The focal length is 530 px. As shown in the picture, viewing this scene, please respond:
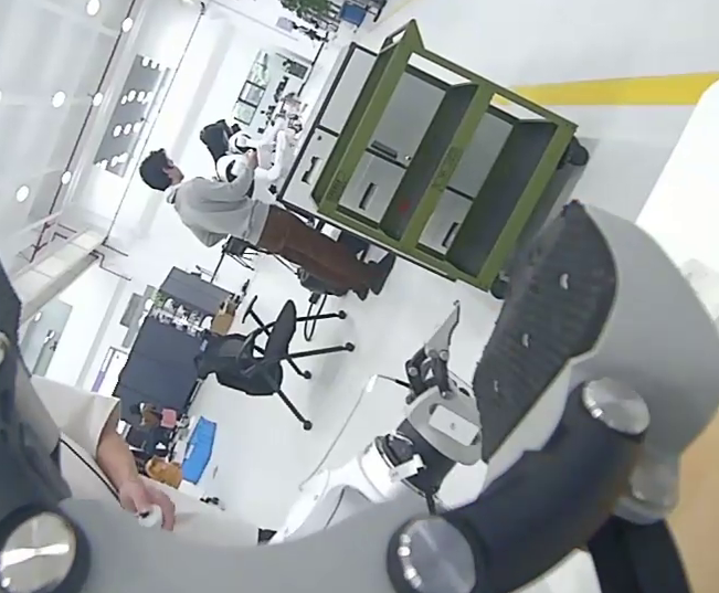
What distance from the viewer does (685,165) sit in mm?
652

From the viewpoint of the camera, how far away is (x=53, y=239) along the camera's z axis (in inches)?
210.40

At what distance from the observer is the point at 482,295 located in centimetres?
215.8

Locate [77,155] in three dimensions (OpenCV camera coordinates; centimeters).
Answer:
(-313.3, -149.0, 520.1)

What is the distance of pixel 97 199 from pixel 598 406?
6.115 m

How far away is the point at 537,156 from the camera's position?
5.955 ft

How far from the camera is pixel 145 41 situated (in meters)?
5.068

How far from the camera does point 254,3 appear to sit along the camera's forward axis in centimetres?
511.1

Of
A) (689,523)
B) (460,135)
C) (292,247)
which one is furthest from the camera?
(292,247)

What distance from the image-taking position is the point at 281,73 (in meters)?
5.310

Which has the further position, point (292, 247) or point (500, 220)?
point (292, 247)

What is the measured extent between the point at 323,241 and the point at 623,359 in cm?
289.7

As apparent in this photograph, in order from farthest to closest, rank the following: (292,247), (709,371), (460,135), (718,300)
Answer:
(292,247), (460,135), (718,300), (709,371)

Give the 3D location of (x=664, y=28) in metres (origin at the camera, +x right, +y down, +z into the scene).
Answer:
(0.968, -0.839, 1.702)

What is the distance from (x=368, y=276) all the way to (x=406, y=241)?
117.7 cm

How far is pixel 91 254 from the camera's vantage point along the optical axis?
5.335 metres

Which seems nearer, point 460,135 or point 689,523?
point 689,523

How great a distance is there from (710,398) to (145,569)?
0.245ft

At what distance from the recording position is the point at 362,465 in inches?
20.39

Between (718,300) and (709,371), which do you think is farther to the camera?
(718,300)

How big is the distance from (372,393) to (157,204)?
12.151ft

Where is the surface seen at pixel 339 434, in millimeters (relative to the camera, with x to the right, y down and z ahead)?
(-139, 681, 2787)

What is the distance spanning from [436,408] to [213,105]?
554.3 cm
